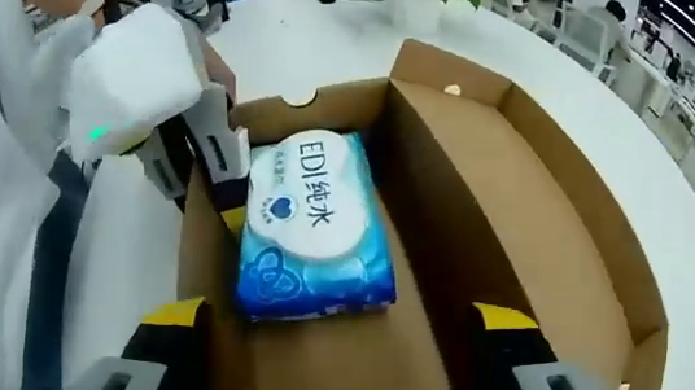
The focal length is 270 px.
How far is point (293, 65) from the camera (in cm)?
44.1
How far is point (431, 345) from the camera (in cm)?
15.7
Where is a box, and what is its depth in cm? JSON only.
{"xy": [501, 218], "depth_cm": 12.3}
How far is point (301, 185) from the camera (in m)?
0.178
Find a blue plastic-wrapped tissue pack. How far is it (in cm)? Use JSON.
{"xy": [317, 261], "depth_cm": 14.7}
